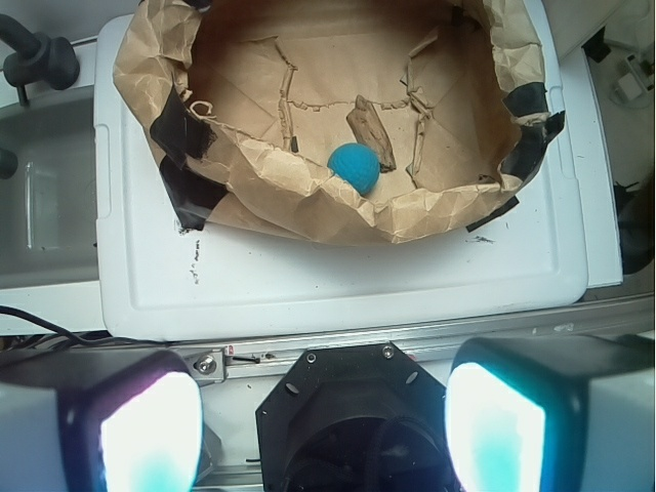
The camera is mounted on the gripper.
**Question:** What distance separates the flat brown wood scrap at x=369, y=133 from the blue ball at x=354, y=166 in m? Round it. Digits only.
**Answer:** 0.05

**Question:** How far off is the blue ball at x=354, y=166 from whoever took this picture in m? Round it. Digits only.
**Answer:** 0.25

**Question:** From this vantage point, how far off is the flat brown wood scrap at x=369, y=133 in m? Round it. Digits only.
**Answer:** 0.29

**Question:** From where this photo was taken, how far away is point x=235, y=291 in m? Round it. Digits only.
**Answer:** 0.28

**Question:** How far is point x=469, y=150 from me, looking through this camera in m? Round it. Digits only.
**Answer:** 0.28

